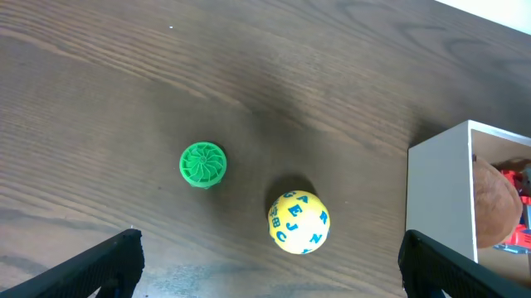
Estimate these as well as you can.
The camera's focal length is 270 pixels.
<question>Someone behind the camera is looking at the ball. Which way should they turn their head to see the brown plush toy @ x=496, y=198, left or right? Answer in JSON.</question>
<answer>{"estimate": "right"}</answer>
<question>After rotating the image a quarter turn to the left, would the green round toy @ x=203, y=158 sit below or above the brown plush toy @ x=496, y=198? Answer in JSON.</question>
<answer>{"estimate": "below"}</answer>
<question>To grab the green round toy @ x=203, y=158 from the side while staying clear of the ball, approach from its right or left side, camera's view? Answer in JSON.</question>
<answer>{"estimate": "left"}</answer>
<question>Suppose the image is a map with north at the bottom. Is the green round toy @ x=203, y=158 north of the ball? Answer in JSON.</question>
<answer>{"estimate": "no"}</answer>
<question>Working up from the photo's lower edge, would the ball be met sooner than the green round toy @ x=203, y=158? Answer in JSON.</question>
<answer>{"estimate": "yes"}</answer>
